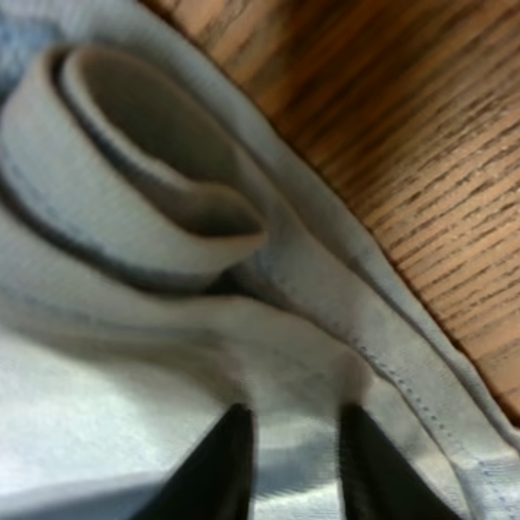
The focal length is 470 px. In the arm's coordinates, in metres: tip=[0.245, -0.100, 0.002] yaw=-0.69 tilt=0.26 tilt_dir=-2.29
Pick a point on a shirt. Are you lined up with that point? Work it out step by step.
Shirt: at (9, 360)
Going straight down, the gripper lands at: (294, 417)
Offset right in the image ≈ -0.051 m
Offset up in the image ≈ 0.020 m
Image right, in the arm's axes = (cos(yaw), sin(yaw)) = (cos(-0.69), sin(-0.69)) = (0.771, -0.637)
Image up, in the arm's axes = (-sin(yaw), cos(yaw)) = (0.637, 0.771)
Move = offset right × image right + offset up × image up = -0.051 × (0.771, -0.637) + 0.020 × (0.637, 0.771) = (-0.027, 0.048) m
Goal = tip + move = (0.245, -0.100) + (-0.027, 0.048) = (0.218, -0.052) m
Length of the move = √((-0.027)² + 0.048²) = 0.055 m
Lined up (within 0.02 m)? 0.055 ≥ 0.02, so no
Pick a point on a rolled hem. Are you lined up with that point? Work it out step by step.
Rolled hem: at (126, 159)
Going straight down, the gripper lands at: (294, 417)
Offset right in the image ≈ -0.022 m
Offset up in the image ≈ 0.058 m
Image right, in the arm's axes = (cos(yaw), sin(yaw)) = (cos(-0.69), sin(-0.69)) = (0.771, -0.637)
Image up, in the arm's axes = (-sin(yaw), cos(yaw)) = (0.637, 0.771)
Move = offset right × image right + offset up × image up = -0.022 × (0.771, -0.637) + 0.058 × (0.637, 0.771) = (0.020, 0.059) m
Goal = tip + move = (0.245, -0.100) + (0.020, 0.059) = (0.265, -0.041) m
Length of the move = √(0.020² + 0.059²) = 0.062 m
Lined up (within 0.02 m)? 0.062 ≥ 0.02, so no
